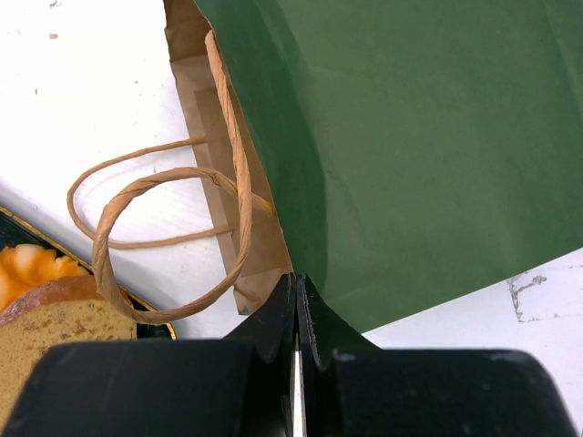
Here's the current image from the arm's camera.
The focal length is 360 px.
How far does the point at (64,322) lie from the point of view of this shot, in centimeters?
20.2 cm.
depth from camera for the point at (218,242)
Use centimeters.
28.0 cm.
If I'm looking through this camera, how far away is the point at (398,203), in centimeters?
27.7 cm.
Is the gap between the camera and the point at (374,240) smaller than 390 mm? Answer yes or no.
Yes.
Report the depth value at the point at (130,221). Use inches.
10.7 in.
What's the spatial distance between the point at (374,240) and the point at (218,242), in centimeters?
12.1 cm.
